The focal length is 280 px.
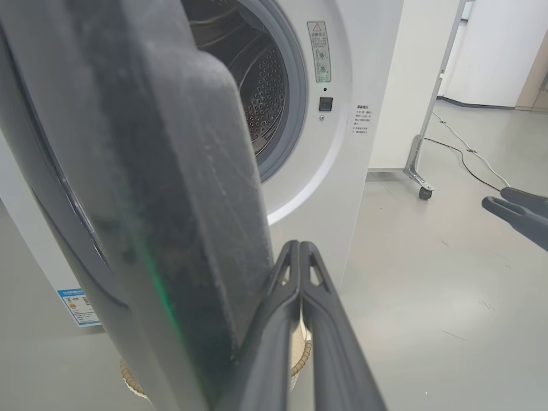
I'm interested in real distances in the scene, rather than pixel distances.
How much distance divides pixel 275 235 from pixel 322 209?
102 millimetres

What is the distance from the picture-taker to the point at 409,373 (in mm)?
548

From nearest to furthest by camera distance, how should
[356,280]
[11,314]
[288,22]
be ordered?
[288,22], [11,314], [356,280]

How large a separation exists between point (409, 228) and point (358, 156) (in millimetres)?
648

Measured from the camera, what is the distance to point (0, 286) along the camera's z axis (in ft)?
1.849

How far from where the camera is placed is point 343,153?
1.532 feet

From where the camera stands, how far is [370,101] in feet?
1.375

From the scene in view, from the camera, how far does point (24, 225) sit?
16.46 inches

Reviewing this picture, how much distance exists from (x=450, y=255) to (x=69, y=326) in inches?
40.82

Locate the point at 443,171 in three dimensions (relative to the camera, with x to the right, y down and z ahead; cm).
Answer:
(91.4, -18.5, 144.4)

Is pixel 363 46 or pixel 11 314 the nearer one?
pixel 363 46

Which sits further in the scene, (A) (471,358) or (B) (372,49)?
(A) (471,358)

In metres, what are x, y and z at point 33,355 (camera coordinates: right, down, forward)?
(-0.410, 0.255, 0.474)

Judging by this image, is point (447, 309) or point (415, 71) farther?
point (415, 71)

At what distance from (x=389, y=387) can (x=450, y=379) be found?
152 mm

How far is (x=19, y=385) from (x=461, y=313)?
93.7cm

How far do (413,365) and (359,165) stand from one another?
1.487 ft

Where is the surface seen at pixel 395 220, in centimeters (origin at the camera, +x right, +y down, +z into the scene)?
(45.7, 5.6, 102.0)

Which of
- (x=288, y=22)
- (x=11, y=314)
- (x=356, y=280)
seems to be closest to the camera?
(x=288, y=22)

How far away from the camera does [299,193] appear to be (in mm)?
507

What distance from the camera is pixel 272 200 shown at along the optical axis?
0.510 meters

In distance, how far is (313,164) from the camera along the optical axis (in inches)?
18.94

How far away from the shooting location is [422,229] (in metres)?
0.991
